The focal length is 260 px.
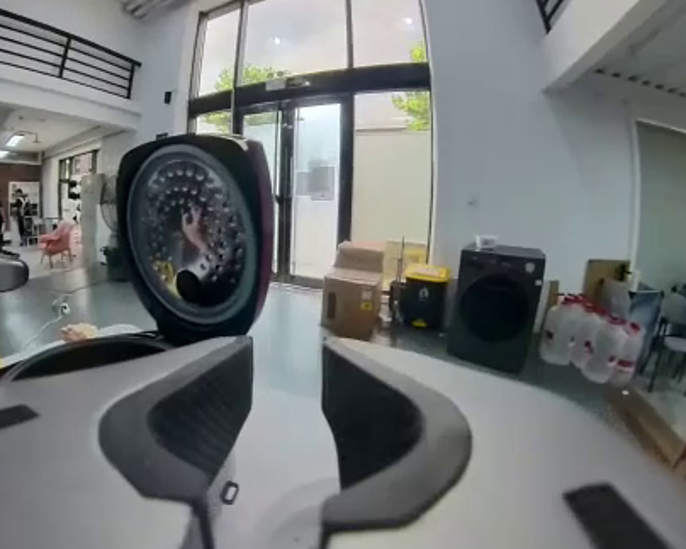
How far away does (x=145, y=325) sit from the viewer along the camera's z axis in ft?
6.199

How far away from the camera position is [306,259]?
3.250m

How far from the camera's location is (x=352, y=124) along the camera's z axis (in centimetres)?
265.8

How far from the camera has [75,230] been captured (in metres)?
3.296

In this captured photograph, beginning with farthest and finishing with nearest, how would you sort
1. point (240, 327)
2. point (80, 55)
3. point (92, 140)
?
point (92, 140) → point (80, 55) → point (240, 327)

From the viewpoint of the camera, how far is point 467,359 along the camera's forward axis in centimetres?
197.0

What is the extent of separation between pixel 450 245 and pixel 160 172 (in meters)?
2.677

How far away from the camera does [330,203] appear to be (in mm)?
2980

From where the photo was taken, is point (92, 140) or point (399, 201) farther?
point (92, 140)

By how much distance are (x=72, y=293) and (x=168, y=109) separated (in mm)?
2976

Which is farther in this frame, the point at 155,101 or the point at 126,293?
the point at 155,101

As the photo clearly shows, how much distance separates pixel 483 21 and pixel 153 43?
505.4cm

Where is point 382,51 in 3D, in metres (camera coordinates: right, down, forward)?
(0.598, -2.550, 2.324)

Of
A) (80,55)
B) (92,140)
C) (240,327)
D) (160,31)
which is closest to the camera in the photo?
(240,327)

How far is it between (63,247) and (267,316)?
4463mm

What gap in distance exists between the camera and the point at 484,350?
188.1 cm

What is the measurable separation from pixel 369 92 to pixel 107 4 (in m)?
4.757

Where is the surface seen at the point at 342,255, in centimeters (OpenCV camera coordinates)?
(-0.5, -18.5, 261.2)

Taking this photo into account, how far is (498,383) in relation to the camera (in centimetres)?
10.9

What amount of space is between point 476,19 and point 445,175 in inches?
70.27

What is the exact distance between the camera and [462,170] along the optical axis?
2347 millimetres

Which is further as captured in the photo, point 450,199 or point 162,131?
point 162,131

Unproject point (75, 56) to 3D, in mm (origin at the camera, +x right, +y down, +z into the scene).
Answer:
(-3929, -3069, 1574)
